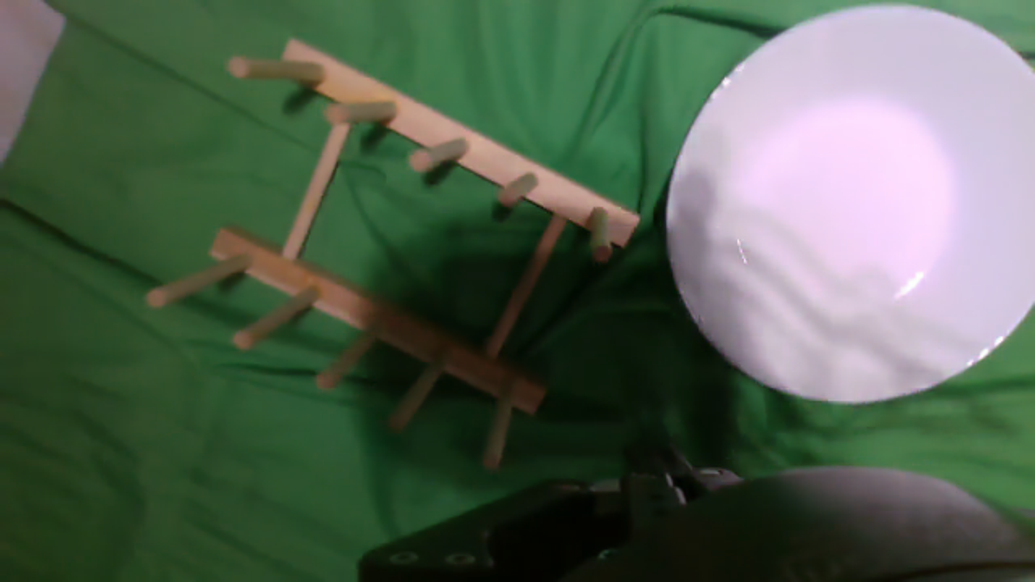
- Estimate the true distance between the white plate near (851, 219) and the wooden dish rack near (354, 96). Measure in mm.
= 283
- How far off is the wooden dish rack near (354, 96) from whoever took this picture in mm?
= 401
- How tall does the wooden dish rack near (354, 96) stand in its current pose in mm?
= 89
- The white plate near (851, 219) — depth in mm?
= 409
